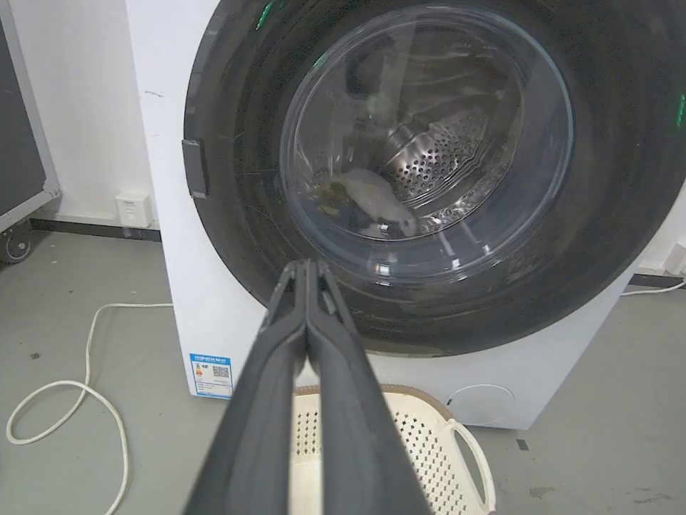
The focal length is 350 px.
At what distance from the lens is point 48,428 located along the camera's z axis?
56.2 cm

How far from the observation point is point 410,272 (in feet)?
1.534

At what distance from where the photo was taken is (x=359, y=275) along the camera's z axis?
0.453 m

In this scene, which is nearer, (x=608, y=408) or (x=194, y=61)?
(x=194, y=61)

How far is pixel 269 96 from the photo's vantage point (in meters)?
0.344

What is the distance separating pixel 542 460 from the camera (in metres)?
0.637

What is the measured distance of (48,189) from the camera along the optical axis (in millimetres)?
961

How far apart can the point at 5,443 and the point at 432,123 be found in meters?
0.835

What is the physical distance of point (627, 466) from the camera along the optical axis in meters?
0.642

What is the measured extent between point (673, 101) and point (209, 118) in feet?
1.393

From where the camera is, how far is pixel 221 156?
0.358 metres

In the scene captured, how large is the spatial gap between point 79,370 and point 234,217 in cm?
57.4

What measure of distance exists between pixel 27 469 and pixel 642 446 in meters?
1.078

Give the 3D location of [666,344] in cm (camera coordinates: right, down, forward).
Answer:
(81.5, 21.9, 92.3)

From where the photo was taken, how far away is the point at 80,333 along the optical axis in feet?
2.462

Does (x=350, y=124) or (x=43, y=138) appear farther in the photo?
(x=43, y=138)

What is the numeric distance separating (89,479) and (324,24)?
2.322 feet

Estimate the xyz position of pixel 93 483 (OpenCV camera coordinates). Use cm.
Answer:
(-38.7, 35.3, 50.3)

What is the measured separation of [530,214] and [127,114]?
3.268 feet

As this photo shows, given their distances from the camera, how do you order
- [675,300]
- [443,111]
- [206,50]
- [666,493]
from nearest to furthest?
[206,50] → [443,111] → [666,493] → [675,300]

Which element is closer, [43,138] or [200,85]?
[200,85]

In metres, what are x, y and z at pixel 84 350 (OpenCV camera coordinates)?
(-0.564, 0.206, 0.711)

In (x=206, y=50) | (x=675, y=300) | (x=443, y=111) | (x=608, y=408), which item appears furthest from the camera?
(x=675, y=300)
